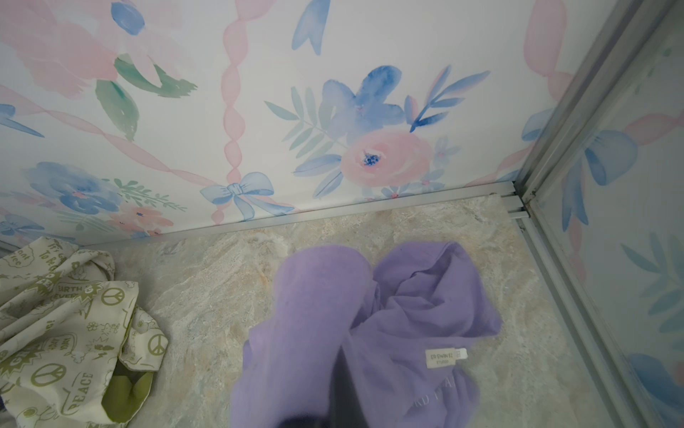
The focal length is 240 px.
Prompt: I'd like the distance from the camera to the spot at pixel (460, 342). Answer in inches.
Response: 10.9 inches

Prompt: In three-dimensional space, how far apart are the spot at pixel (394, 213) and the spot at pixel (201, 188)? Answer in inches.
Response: 14.0 inches

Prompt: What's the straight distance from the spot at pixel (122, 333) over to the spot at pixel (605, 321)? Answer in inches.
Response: 28.5 inches

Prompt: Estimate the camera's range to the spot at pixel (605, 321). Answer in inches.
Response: 12.4 inches

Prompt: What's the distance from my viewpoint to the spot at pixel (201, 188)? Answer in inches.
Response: 17.5 inches

